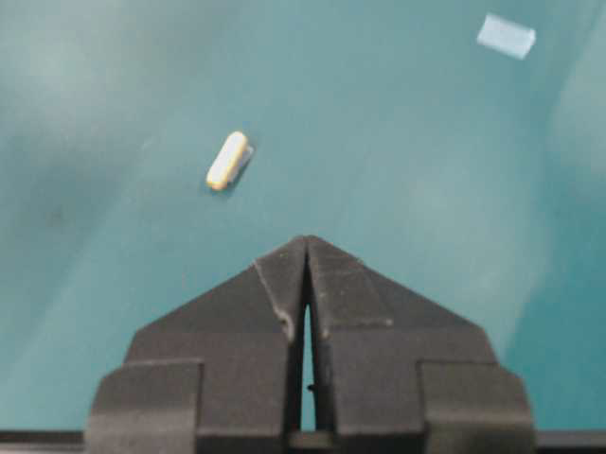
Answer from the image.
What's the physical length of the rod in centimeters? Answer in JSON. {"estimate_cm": 2.4}
